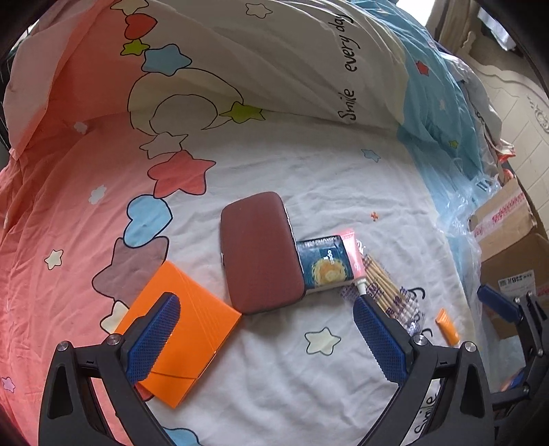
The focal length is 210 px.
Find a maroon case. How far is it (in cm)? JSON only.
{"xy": [264, 276], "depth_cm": 16.4}
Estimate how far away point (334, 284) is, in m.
0.175
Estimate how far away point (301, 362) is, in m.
0.158
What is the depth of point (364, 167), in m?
0.275
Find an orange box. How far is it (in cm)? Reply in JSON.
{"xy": [206, 321], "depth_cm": 14.5}
